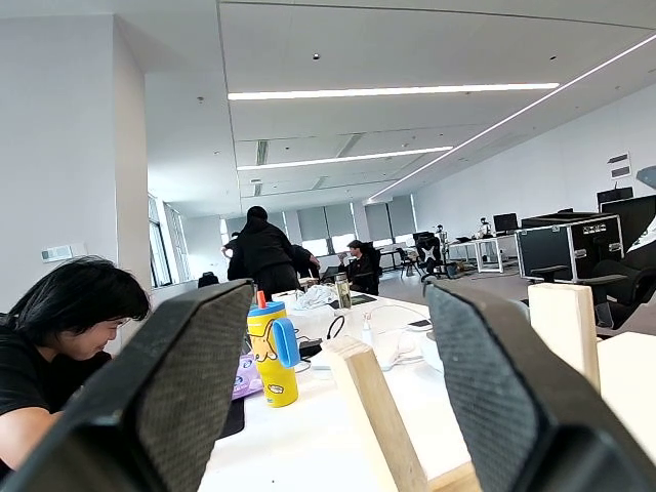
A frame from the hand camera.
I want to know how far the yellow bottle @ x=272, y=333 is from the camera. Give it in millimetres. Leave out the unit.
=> 621
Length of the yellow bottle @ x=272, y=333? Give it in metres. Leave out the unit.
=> 0.21
